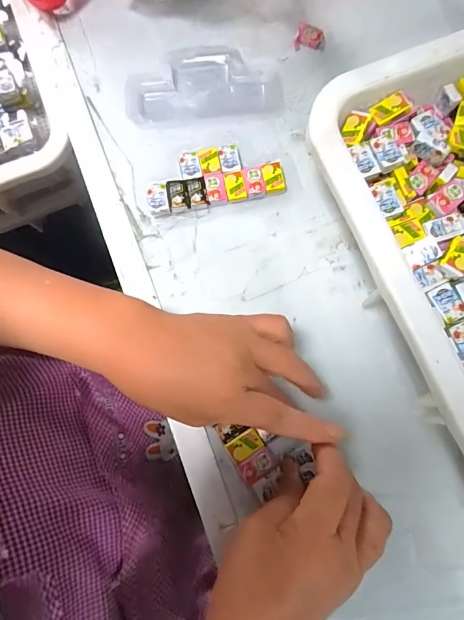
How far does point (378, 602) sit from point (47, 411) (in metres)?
0.28

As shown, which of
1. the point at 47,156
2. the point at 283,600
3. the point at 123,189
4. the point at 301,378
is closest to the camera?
the point at 283,600

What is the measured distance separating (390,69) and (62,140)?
313mm

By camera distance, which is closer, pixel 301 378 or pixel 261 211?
pixel 301 378

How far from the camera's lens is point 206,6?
0.38 metres

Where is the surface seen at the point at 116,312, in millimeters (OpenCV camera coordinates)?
(-75, 2, 253)

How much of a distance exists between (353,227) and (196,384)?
0.478 feet

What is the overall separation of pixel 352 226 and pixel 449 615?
10.69 inches

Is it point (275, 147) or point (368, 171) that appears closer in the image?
point (368, 171)

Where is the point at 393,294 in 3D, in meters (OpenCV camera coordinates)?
(0.102, -0.010, 0.248)

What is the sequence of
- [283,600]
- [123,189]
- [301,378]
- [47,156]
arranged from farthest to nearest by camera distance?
[47,156] → [123,189] → [301,378] → [283,600]

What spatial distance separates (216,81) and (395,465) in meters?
0.37

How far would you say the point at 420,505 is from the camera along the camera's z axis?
0.29 meters

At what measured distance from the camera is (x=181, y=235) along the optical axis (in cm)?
33.7

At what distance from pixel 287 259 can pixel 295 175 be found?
0.258ft

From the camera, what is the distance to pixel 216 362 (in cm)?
23.2

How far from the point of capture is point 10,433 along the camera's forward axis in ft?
0.98

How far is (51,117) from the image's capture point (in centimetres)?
39.4

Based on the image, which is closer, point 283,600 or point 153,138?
point 283,600

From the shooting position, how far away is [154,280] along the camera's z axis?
32.8cm

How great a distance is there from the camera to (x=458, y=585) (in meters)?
0.27

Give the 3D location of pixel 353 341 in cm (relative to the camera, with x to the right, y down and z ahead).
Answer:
(9.7, 2.5, 31.3)

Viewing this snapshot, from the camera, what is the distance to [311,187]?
1.106 feet
